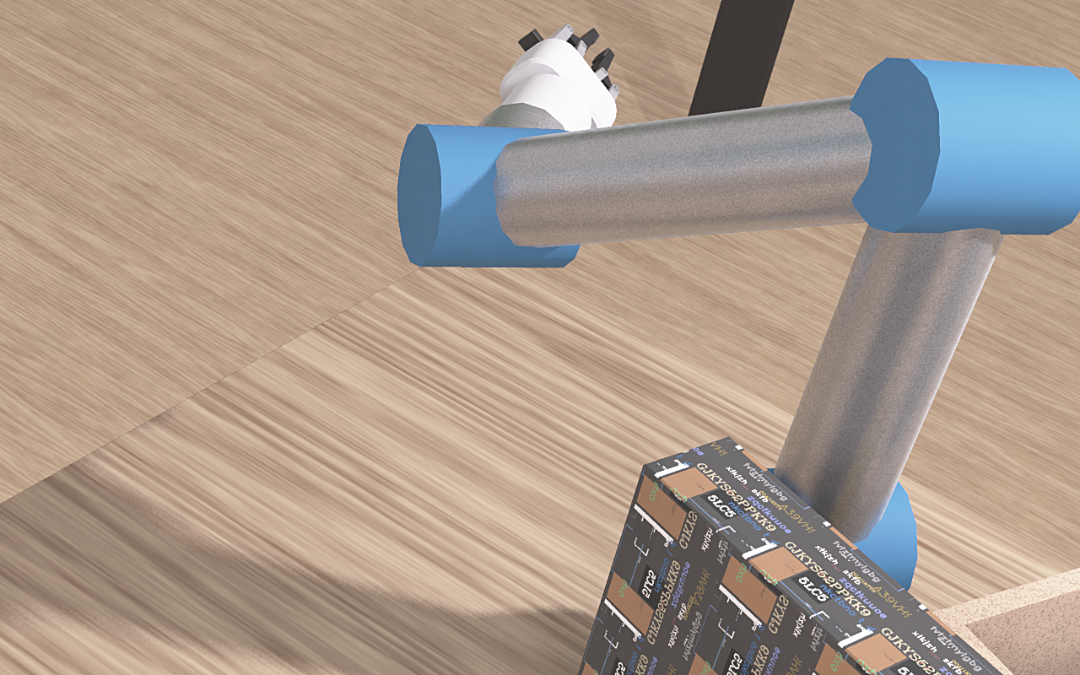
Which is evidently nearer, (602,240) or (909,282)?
(909,282)

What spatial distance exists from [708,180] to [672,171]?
22mm

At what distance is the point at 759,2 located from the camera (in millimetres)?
3442

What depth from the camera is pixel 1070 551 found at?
2.878m

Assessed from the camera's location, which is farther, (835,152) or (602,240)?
(602,240)

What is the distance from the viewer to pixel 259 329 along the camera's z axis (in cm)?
290.3

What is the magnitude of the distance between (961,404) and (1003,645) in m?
2.245

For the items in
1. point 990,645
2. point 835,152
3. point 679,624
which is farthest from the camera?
point 990,645

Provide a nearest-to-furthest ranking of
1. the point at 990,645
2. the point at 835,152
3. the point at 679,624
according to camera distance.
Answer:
the point at 679,624, the point at 835,152, the point at 990,645

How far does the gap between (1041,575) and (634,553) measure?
0.570 meters

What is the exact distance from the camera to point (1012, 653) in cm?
99.9

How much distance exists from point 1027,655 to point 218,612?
475 mm

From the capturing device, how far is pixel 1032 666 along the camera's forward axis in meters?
1.023

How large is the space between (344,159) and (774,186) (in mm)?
2586

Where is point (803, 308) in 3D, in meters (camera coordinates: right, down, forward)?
(0.493, -0.054, 3.339)

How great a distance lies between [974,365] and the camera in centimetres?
329.9

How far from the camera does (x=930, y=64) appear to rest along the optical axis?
0.839 meters

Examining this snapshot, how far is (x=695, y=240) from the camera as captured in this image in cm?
346.7

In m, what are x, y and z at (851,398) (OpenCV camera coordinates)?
(0.162, 0.032, 0.924)

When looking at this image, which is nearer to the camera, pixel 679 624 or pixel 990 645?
pixel 679 624

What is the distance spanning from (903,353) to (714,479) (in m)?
0.154

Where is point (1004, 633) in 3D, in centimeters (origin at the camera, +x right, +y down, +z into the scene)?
(25.5, 16.2, 97.9)

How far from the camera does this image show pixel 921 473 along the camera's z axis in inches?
116.92
